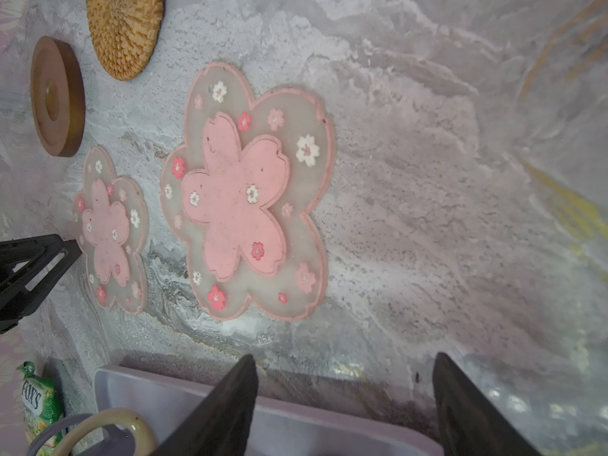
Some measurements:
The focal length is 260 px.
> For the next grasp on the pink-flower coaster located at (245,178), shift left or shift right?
Left
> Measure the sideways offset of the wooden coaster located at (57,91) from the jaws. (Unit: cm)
28.3 centimetres left
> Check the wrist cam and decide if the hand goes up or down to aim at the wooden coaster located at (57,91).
Up
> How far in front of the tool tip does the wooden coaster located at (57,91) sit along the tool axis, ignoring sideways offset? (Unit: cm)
22.7 centimetres
